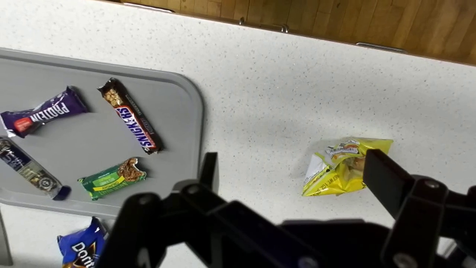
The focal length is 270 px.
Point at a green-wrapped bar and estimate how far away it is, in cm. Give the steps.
Location: (108, 182)
Edges: (85, 190), (138, 168)
Size in pixels = sqrt((138 - 85)**2 + (190 - 168)**2) = 57 px
Actual size ~ 10.9 cm
Distance = focal length * actual size / size in pixels = 270 * 10.9 / 57 = 51.6 cm
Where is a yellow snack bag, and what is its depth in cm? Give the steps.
Location: (334, 182)
Edges: (346, 140), (348, 193)
Size in pixels = sqrt((348 - 346)**2 + (193 - 140)**2) = 53 px
Actual size ~ 8.2 cm
Distance = focal length * actual size / size in pixels = 270 * 8.2 / 53 = 41.8 cm
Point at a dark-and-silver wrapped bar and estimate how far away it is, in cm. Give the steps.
Location: (31, 169)
Edges: (24, 178), (37, 162)
Size in pixels = sqrt((37 - 24)**2 + (178 - 162)**2) = 21 px
Actual size ~ 3.5 cm
Distance = focal length * actual size / size in pixels = 270 * 3.5 / 21 = 45.0 cm
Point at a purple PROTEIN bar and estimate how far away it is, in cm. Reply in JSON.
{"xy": [45, 112], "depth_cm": 42.6}
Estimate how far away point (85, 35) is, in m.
0.405
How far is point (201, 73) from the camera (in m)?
0.420
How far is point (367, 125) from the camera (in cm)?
44.1
